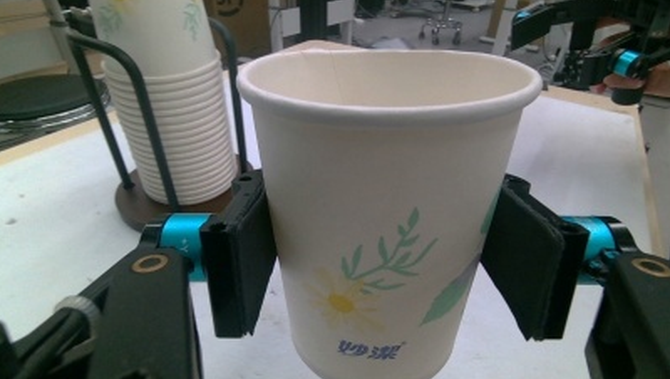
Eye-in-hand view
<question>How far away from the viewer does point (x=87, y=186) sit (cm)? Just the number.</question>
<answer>31.2</answer>
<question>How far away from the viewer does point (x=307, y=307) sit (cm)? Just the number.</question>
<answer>8.5</answer>
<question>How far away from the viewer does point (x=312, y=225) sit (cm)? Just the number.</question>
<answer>7.2</answer>
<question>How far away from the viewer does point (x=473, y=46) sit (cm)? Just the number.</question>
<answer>304.0</answer>
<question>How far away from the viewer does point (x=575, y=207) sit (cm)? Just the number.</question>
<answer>30.1</answer>
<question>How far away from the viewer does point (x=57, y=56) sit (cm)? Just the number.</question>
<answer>162.0</answer>
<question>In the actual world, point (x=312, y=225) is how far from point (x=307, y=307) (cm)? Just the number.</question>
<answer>2.5</answer>
